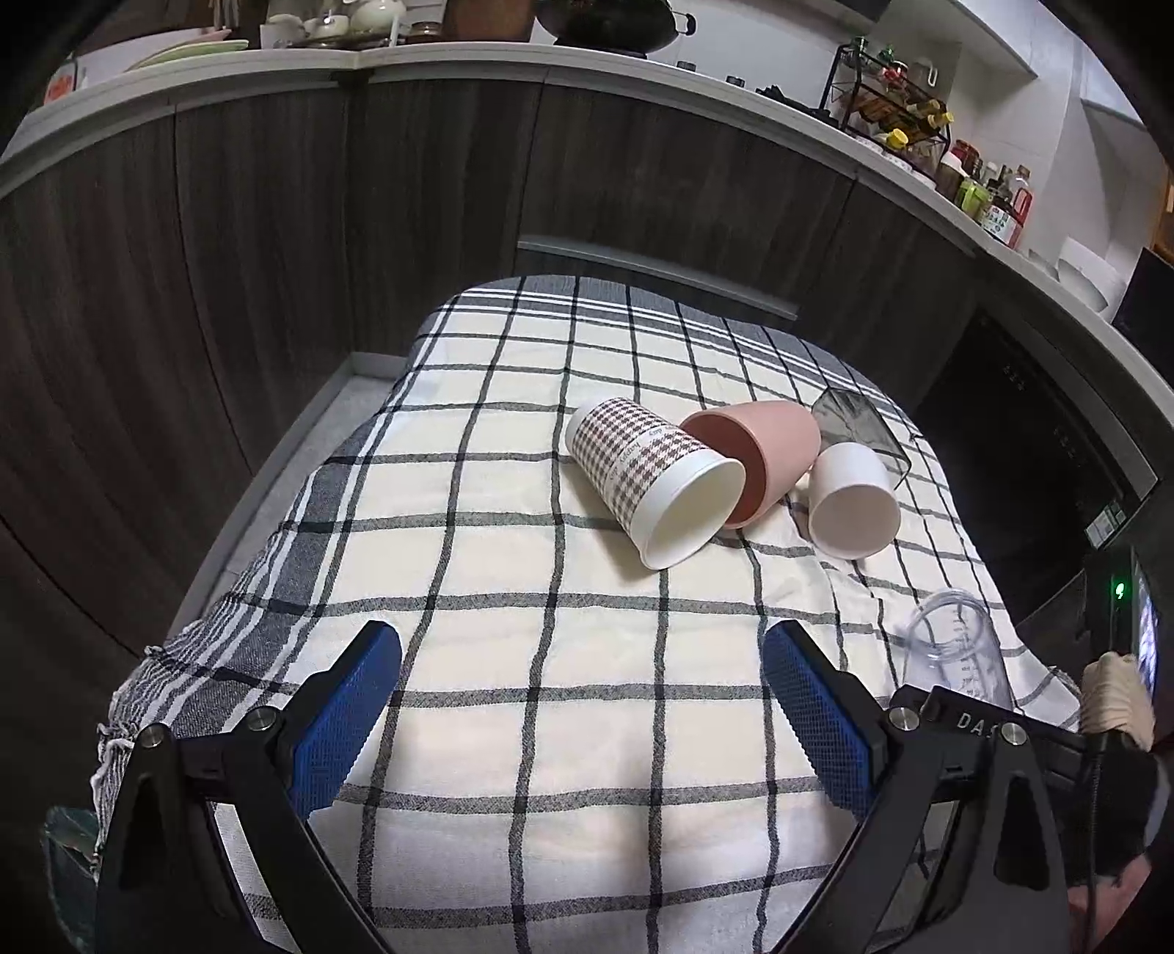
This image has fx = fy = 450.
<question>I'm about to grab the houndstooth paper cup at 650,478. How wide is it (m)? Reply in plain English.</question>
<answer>The houndstooth paper cup at 650,478 is approximately 0.061 m in width.</answer>
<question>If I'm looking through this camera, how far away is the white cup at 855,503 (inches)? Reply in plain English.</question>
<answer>The camera is separated from the white cup at 855,503 by 10.3 in.</answer>
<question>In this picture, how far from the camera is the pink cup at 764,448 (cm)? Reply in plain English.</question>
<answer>In camera coordinates, the pink cup at 764,448 has a depth of 23.7 cm.</answer>
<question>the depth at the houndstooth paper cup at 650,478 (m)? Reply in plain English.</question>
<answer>From where the picture was taken, the houndstooth paper cup at 650,478 is about 0.222 m away.</answer>
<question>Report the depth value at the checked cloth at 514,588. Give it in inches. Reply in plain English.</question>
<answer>From the viewpoint of this photo, the checked cloth at 514,588 is 9.0 in away.</answer>
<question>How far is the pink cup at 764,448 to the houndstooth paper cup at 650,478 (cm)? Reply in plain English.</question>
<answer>The distance from the pink cup at 764,448 to the houndstooth paper cup at 650,478 is 7.2 cm.</answer>
